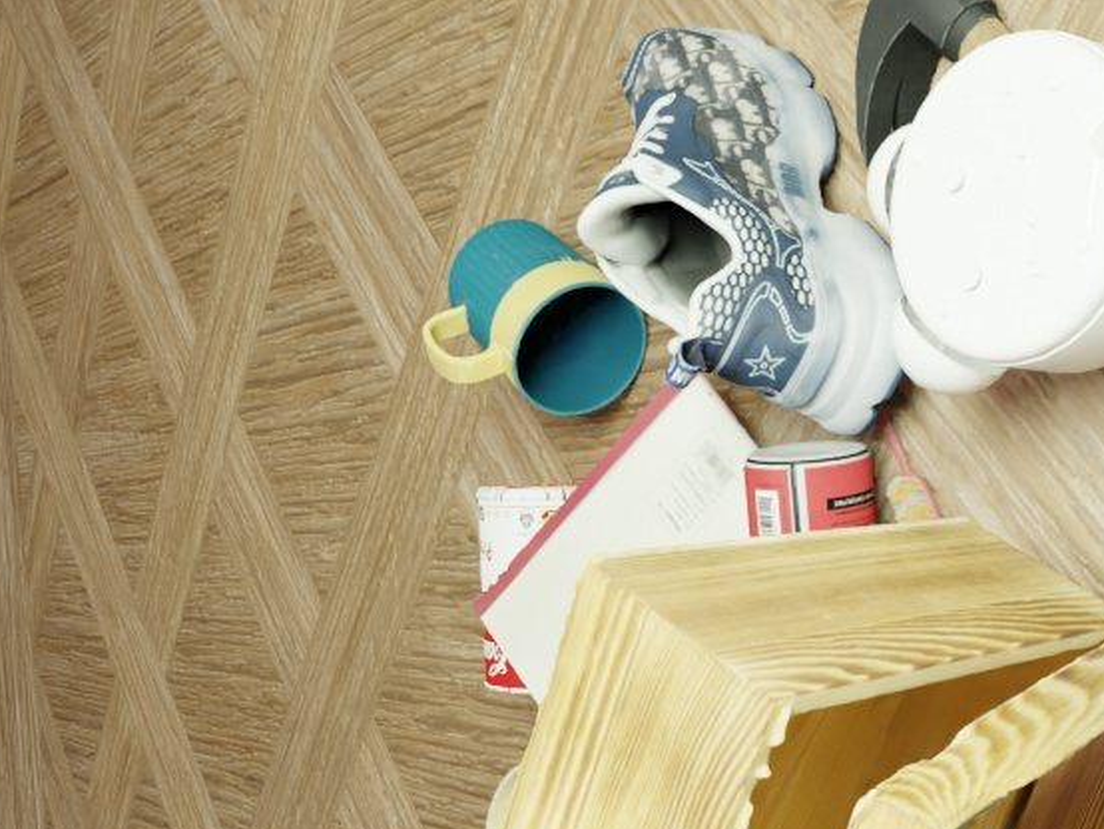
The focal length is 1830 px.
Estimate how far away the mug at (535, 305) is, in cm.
106.3
